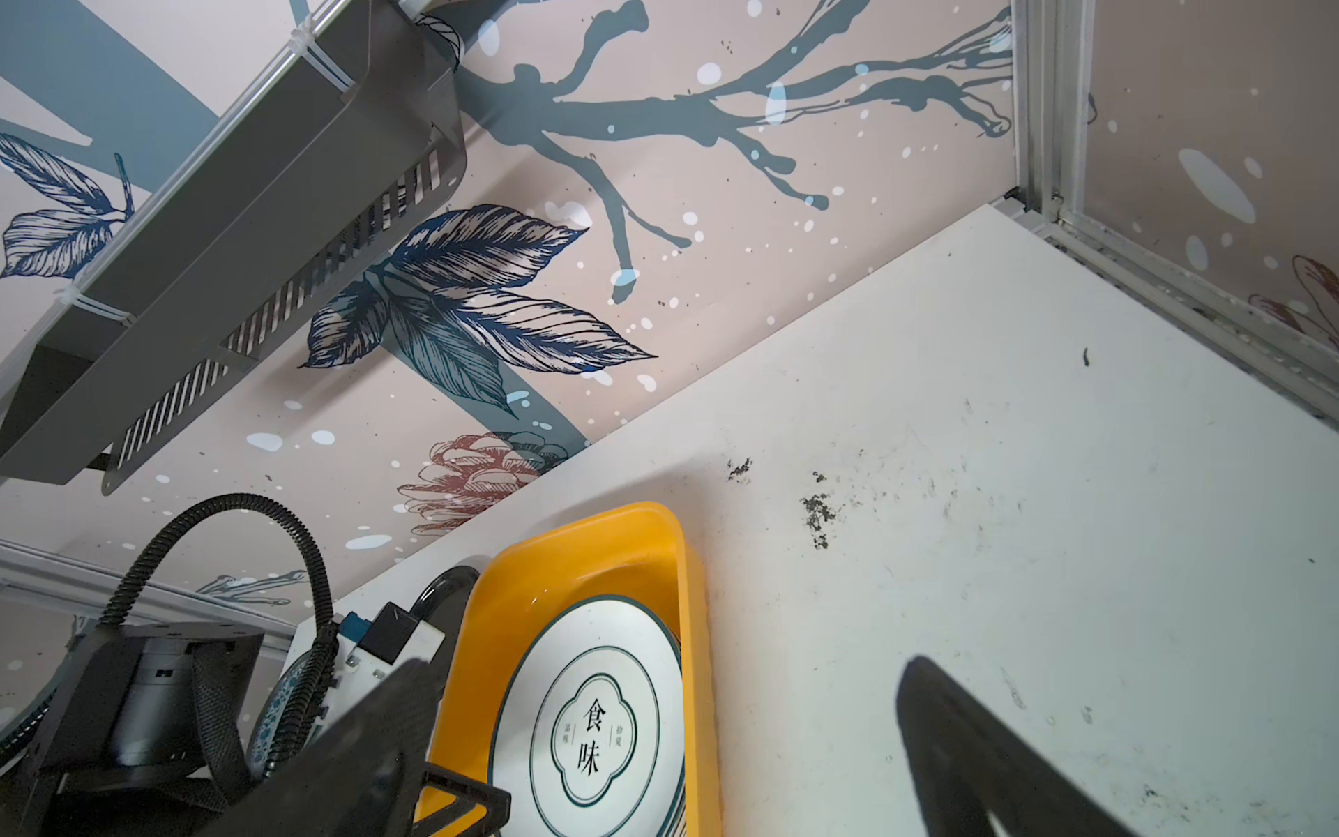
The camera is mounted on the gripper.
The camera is 37.7 cm above the table.
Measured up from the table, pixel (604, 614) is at 5.2 cm.
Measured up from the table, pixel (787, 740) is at 0.0 cm.
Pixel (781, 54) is 22.3 cm above the table.
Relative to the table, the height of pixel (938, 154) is 6.7 cm.
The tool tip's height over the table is 28.6 cm.
